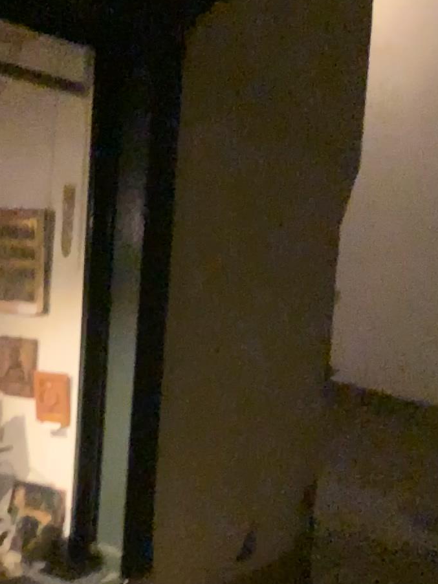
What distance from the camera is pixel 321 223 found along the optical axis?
174 inches

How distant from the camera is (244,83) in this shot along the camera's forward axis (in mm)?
3925

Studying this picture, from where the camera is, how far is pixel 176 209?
11.7 feet

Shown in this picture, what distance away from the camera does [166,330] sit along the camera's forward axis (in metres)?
3.59

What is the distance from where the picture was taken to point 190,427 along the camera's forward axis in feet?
12.3

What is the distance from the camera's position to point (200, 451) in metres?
3.84

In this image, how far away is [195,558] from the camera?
3.87m

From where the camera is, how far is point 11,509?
3.54 metres

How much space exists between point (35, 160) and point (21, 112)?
18cm

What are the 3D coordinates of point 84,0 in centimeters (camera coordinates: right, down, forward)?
(-40, -87, 313)

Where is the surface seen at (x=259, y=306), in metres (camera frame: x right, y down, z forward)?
(0.16, 0.06, 4.15)

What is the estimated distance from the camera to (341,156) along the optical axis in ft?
14.7

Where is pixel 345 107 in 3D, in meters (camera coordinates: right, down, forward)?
(0.55, -0.80, 4.54)
